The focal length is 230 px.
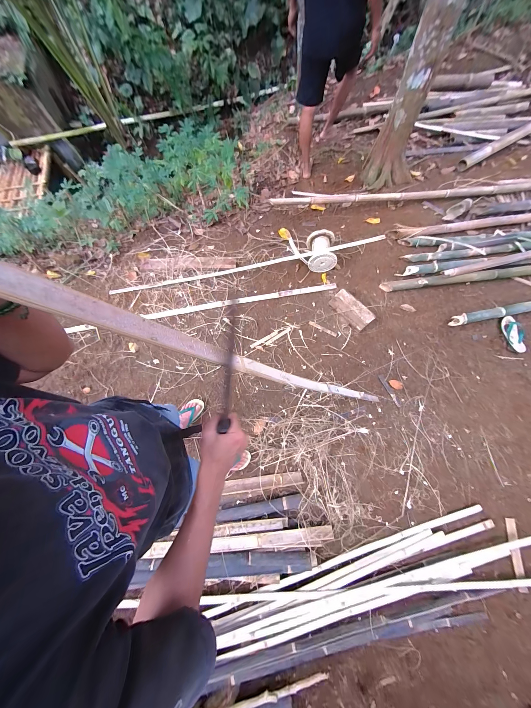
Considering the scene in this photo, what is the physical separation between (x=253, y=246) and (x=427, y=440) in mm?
1736

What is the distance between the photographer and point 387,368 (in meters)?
1.464

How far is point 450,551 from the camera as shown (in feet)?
3.967

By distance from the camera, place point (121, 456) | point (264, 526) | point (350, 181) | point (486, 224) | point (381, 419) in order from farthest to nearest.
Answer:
point (350, 181), point (486, 224), point (381, 419), point (264, 526), point (121, 456)

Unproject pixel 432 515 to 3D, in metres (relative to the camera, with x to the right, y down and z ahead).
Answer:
(0.923, 0.890, 1.271)

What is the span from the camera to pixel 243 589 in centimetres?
114.6

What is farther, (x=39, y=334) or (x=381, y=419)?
(x=381, y=419)

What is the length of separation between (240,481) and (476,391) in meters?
1.502

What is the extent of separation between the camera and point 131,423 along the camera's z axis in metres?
0.439

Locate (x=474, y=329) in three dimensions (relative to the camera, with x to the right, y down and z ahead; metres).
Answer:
(1.400, -0.161, 1.543)

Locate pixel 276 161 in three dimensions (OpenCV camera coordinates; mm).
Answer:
(104, -1749, 2096)

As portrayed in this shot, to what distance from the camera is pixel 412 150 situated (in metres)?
1.948

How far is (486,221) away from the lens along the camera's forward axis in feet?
5.596

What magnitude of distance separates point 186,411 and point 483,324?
79.35 inches

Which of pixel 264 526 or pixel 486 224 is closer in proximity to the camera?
pixel 264 526

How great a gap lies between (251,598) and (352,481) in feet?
2.468

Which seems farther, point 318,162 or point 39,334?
point 318,162

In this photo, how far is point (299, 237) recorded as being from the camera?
176.4cm

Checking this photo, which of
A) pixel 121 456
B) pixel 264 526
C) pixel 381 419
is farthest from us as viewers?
pixel 381 419

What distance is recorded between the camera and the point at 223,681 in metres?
1.010

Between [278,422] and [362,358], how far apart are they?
27.04 inches

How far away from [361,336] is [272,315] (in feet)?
2.019

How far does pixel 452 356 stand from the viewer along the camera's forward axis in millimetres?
1479
